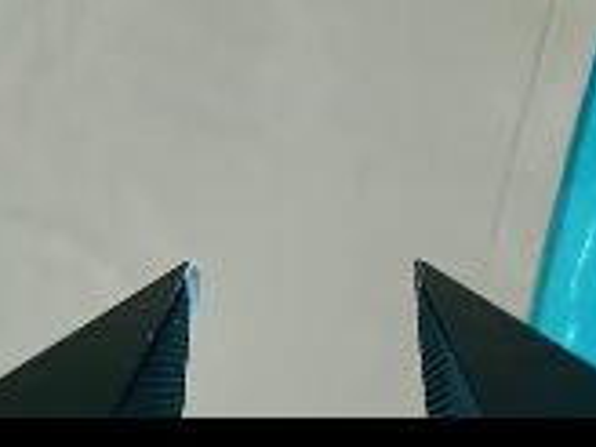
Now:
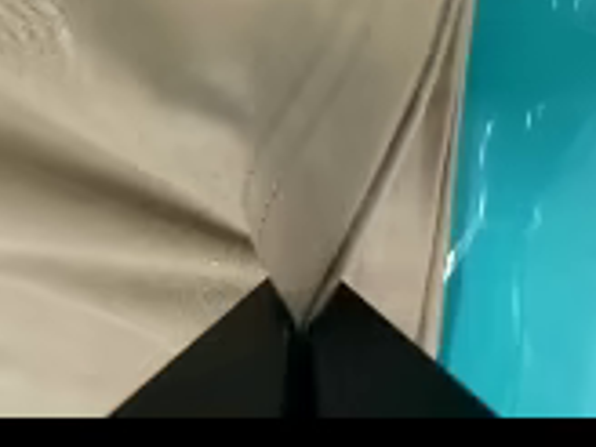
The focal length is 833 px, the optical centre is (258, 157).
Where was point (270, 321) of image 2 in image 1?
on the gripper
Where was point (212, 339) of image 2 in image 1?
on the gripper
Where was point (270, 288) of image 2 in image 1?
on the gripper
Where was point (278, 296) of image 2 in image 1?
on the gripper
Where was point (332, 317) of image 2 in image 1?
on the gripper
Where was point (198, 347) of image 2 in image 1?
on the gripper
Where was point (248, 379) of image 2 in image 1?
on the gripper
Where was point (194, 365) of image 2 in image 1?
on the gripper
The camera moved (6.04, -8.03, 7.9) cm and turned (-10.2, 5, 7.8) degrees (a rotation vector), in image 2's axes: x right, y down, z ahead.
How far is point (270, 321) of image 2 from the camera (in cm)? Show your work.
Match in image 1: it moves with the camera, so can't triangulate
Depth ≈ 13.5 cm
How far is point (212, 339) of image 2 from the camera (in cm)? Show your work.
Match in image 1: it moves with the camera, so can't triangulate
Depth ≈ 12.8 cm
